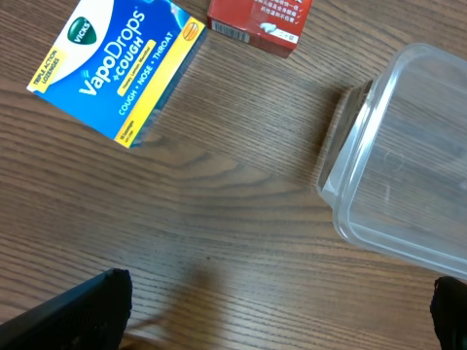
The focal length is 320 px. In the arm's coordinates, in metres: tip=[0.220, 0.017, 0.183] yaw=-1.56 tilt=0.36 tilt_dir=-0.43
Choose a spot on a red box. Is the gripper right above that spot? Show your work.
Red box: pixel (263, 22)
Spot straight below the gripper: (245, 184)
Offset right in the picture: about 0.013 m
Offset up in the picture: about 0.130 m
Picture right, in the arm's axes = (cos(yaw), sin(yaw)) = (cos(-1.56), sin(-1.56)) = (0.011, -1.000)
Picture up, in the arm's axes = (-sin(yaw), cos(yaw)) = (1.000, 0.011)
Move = offset right * picture right + offset up * picture up = 0.013 * (0.011, -1.000) + 0.130 * (1.000, 0.011) = (0.130, -0.012) m
New position = tip + move = (0.220, 0.017) + (0.130, -0.012) = (0.350, 0.005) m
Distance to move = sqrt(0.130^2 + (-0.012)^2) = 0.131 m
Lined up (within 0.02 m)? 0.131 >= 0.02, so no
